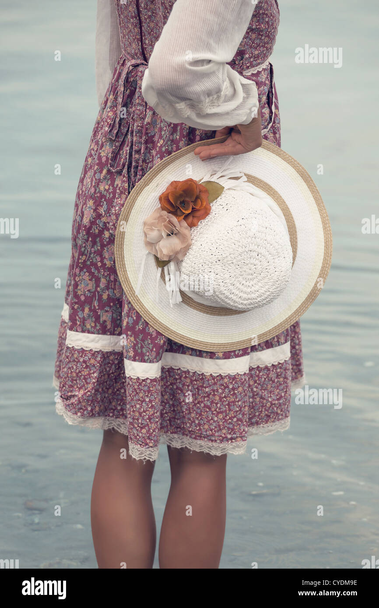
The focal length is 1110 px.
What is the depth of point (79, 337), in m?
2.087
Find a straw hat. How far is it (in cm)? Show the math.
Position in the image: (228, 249)
Opposite edges: (135, 307), (319, 194)
Size in pixels = sqrt((319 - 135)^2 + (307 - 194)^2) = 216 px
Actual size ≈ 39.0 cm
Distance from the camera = focal length * actual size / size in pixels = 1110 * 39.0 / 216 = 200.4 cm
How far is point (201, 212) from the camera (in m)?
1.955
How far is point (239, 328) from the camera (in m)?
2.062
